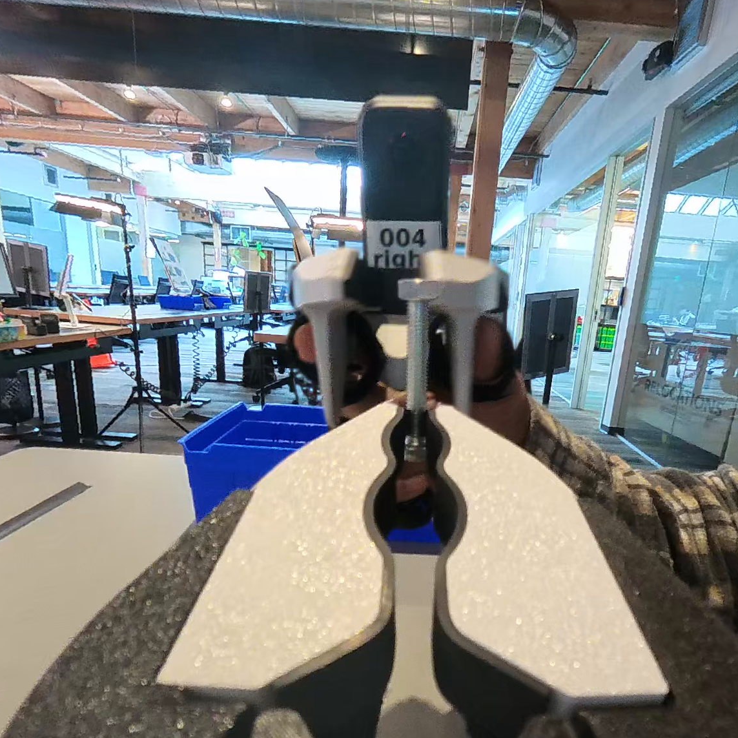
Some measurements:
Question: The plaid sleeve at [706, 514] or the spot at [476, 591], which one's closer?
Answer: The spot at [476, 591].

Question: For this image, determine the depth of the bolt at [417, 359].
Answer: 129 mm.

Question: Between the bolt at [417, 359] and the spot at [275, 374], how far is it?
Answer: 4860 mm.

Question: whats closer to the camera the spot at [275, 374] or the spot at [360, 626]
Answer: The spot at [360, 626].

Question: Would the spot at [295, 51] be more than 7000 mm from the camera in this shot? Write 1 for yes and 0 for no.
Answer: 0

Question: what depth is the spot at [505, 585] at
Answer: 72 mm.

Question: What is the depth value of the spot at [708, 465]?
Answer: 3083 mm.

